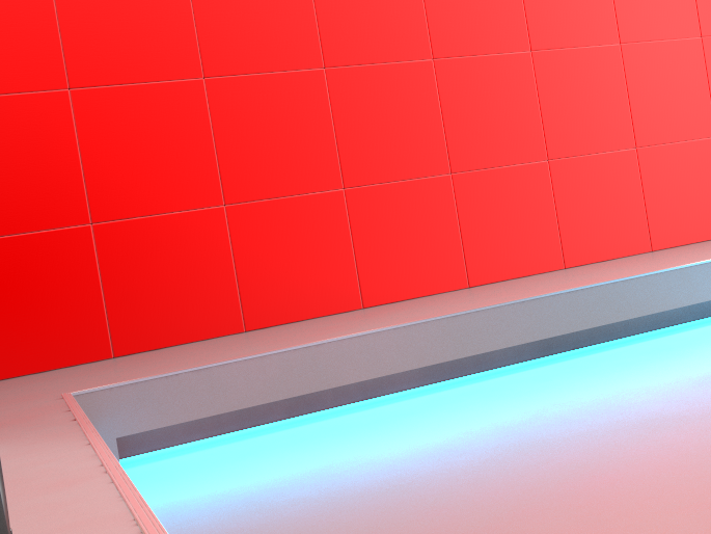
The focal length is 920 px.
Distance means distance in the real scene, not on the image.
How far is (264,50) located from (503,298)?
4.53 feet

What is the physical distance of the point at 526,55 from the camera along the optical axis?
4.10 m

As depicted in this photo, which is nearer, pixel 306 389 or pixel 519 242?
pixel 306 389

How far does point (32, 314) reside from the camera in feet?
11.0

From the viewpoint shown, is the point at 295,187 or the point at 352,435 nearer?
the point at 352,435

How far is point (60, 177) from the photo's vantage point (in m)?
3.39

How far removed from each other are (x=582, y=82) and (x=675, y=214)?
795 millimetres

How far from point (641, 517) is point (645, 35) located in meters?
3.27

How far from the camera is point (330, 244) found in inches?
148

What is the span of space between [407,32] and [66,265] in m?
1.69

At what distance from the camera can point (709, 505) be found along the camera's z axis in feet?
5.27

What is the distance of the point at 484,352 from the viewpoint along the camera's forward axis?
309 centimetres

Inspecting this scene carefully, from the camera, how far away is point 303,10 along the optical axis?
373cm

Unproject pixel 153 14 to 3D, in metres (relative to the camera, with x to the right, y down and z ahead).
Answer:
(-0.77, -0.96, 3.52)

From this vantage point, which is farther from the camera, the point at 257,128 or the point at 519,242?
the point at 519,242

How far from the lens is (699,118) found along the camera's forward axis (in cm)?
445

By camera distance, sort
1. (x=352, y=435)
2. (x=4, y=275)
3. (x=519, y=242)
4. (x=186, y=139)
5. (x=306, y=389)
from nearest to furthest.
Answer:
(x=352, y=435) < (x=306, y=389) < (x=4, y=275) < (x=186, y=139) < (x=519, y=242)

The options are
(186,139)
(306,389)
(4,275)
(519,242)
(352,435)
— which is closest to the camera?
(352,435)

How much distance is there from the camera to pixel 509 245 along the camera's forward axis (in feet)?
13.3

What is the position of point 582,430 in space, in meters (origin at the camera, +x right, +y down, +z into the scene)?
(0.56, 0.40, 2.26)

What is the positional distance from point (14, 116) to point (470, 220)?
1.87 metres

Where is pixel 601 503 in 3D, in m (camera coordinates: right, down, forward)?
(0.46, 0.44, 1.71)

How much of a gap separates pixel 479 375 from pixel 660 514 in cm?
165
